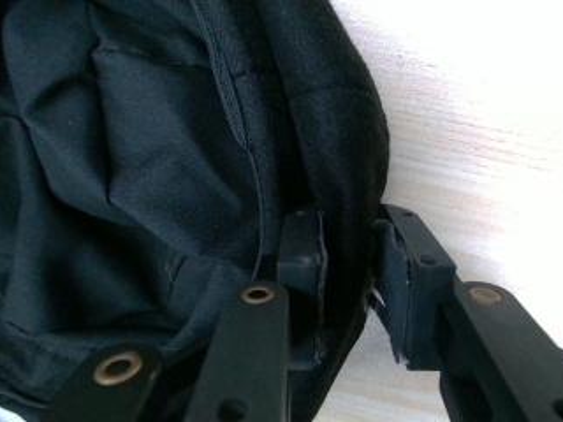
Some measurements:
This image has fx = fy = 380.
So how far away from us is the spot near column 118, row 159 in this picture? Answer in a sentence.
Relative to the camera, the spot near column 118, row 159 sits at a depth of 13.7 centimeters.
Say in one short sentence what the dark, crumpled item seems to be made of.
It seems to be made of woven fabric.
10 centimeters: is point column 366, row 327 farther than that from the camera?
Yep.
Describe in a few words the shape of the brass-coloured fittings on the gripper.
Small and round
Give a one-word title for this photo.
Grasping
